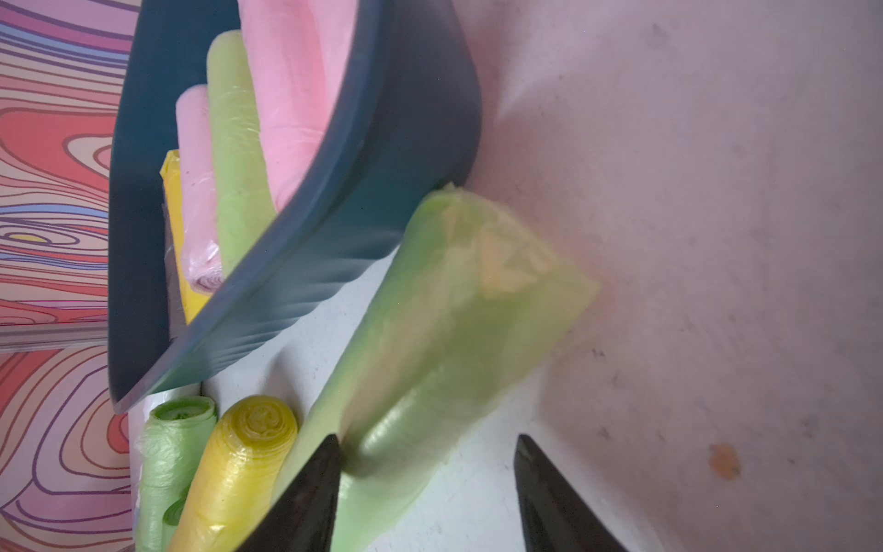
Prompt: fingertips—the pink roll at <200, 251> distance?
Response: roughly 16.9 cm

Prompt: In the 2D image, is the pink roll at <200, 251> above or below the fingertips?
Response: In the 2D image, the pink roll at <200, 251> is above the fingertips.

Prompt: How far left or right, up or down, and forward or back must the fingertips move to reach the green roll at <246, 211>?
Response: Travel 9.2 cm left, 4.5 cm up and 8.9 cm forward.

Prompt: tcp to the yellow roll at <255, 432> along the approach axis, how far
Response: Looks like 5.9 cm.

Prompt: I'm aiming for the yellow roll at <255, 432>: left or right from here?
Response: Left for the yellow roll at <255, 432>.

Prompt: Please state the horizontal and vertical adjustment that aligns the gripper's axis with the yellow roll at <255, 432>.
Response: To line the gripper up with the yellow roll at <255, 432> in its own frame, it should move 9.9 cm left and 6.7 cm down.

